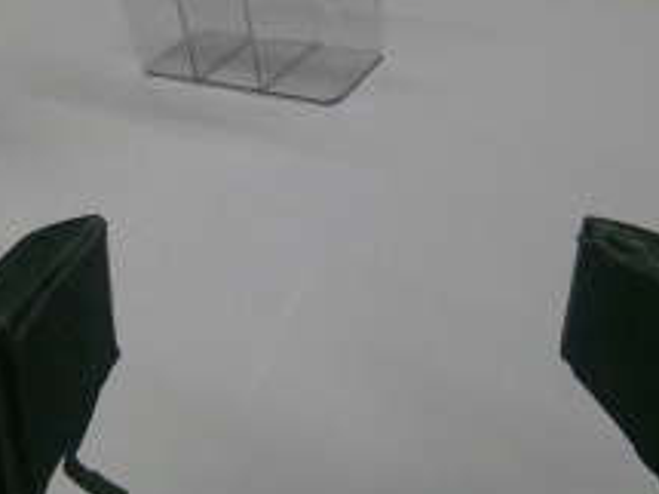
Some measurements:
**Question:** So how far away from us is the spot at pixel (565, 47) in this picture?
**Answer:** Around 34.4 cm

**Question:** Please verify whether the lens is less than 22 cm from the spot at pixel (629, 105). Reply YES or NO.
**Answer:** NO

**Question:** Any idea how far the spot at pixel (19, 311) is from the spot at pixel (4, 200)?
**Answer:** Around 25.0 cm

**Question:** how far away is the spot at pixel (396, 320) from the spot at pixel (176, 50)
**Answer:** Around 20.8 cm

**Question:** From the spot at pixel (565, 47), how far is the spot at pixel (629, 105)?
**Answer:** Around 6.2 cm

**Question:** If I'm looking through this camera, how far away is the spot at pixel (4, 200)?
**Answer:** Around 28.9 cm

